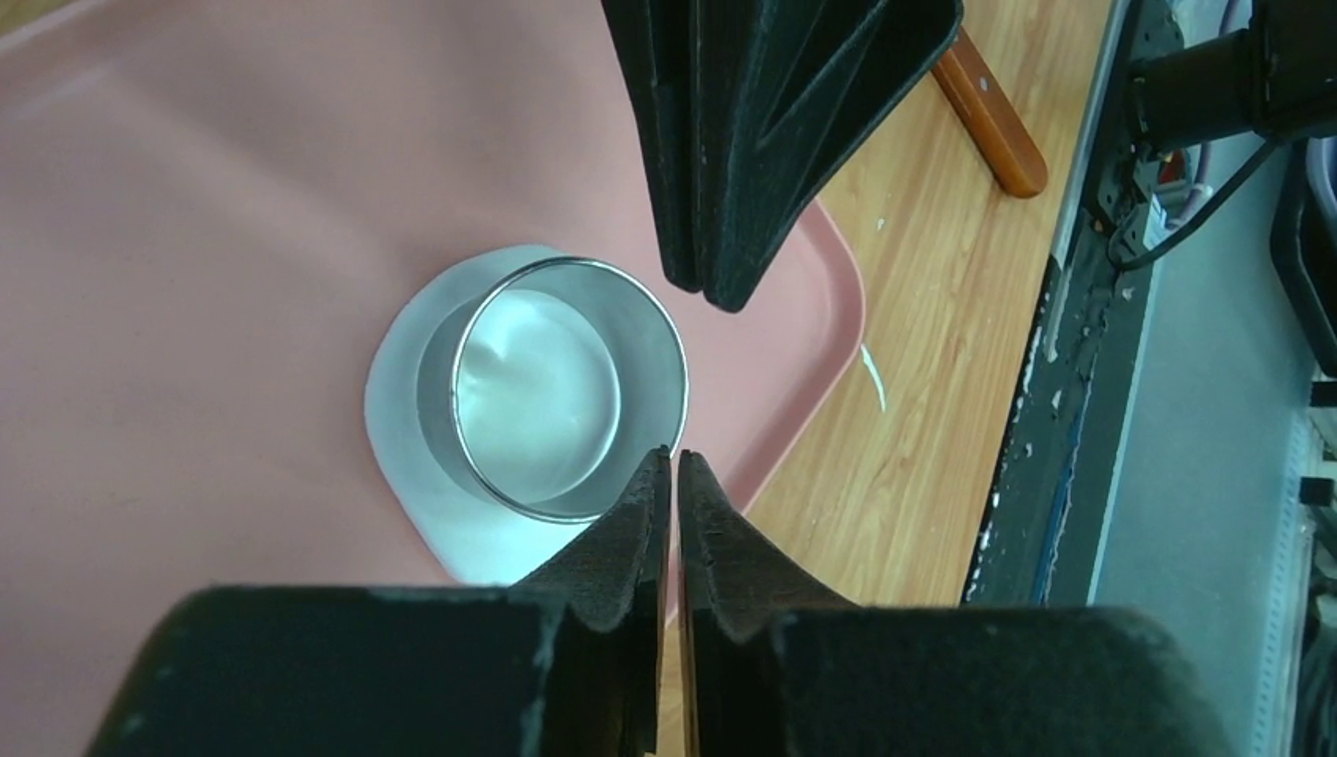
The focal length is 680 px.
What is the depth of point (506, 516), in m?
0.205
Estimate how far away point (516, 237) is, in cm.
21.3
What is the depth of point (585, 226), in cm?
22.7
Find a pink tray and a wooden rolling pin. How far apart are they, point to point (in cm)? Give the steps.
Pink tray: at (271, 153), depth ≈ 17.5 cm
Wooden rolling pin: at (962, 74), depth ≈ 33.5 cm
Difference in the image plane ≈ 26.3 cm
Depth difference = 33.5 - 17.5 = 16.0 cm
Straight-line distance = √(difference in the image plane² + depth difference²) = √(26.3² + 16.0²) = 30.8 cm
